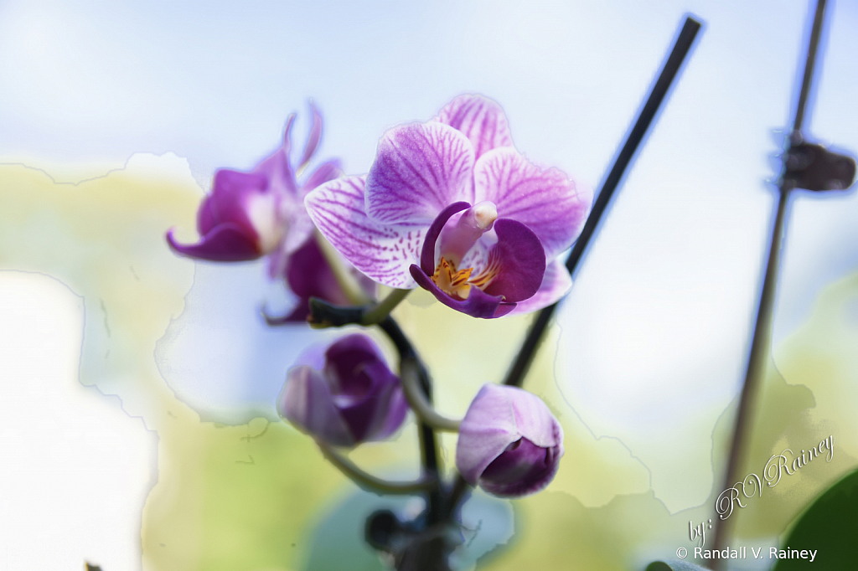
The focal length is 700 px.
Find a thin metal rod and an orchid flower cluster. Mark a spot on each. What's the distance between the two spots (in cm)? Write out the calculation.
Thin metal rod: at (753, 363), depth ≈ 16.6 cm
Orchid flower cluster: at (403, 246), depth ≈ 18.0 cm
Gap across the image ≈ 8.8 cm
Depth gap = 18.0 - 16.6 = 1.4 cm
Distance = √(gap across the image² + depth gap²) = √(8.8² + 1.4²) = 8.9 cm
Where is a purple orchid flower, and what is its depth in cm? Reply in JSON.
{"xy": [457, 213], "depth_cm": 17.4}
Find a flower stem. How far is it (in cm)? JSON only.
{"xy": [609, 189], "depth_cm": 16.9}
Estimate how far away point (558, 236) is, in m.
0.176
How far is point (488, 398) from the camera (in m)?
0.170
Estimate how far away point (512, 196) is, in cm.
17.4
